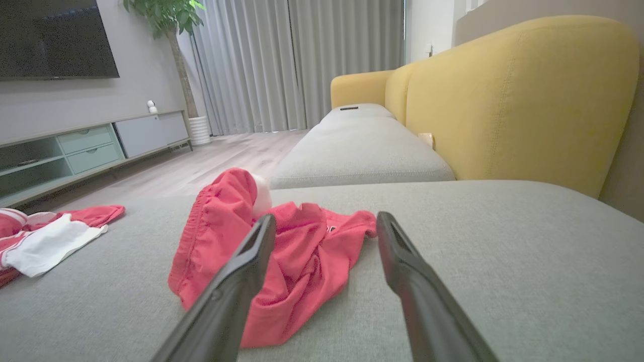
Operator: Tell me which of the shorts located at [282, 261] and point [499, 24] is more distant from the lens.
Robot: point [499, 24]
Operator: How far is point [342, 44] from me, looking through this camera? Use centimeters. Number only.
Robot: 343.1
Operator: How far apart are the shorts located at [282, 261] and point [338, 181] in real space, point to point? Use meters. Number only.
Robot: 0.511
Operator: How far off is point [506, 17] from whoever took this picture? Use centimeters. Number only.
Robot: 99.4
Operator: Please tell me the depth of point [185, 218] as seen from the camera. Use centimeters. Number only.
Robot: 42.3
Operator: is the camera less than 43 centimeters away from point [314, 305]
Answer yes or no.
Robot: Yes
